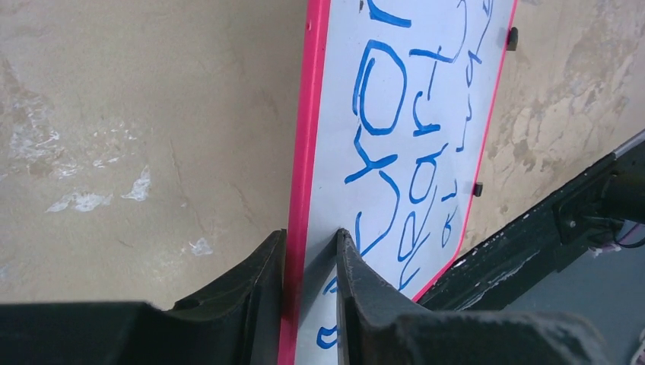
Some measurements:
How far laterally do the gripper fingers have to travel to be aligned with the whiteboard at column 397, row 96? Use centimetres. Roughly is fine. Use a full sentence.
With respect to the gripper tips, the lateral displacement of the whiteboard at column 397, row 96 is 4 centimetres to the right.

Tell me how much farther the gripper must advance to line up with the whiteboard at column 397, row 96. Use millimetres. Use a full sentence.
Counting only the direction the gripper points, the whiteboard at column 397, row 96 is ahead of the jaw tips by 61 millimetres.

